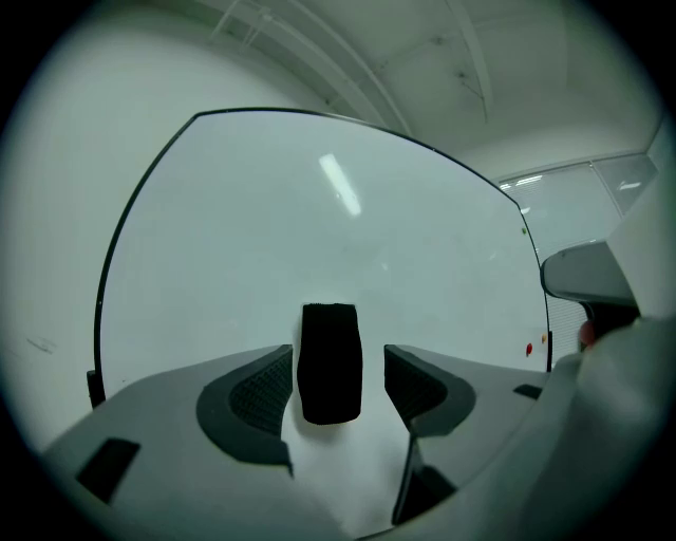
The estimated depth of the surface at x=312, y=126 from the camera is 0.259 m.
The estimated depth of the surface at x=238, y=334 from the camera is 0.143 m.
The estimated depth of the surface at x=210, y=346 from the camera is 0.132 m.
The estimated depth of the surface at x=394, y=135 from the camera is 0.321 m.
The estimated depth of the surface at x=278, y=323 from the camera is 0.156 m.
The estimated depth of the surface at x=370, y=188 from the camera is 0.238 m.
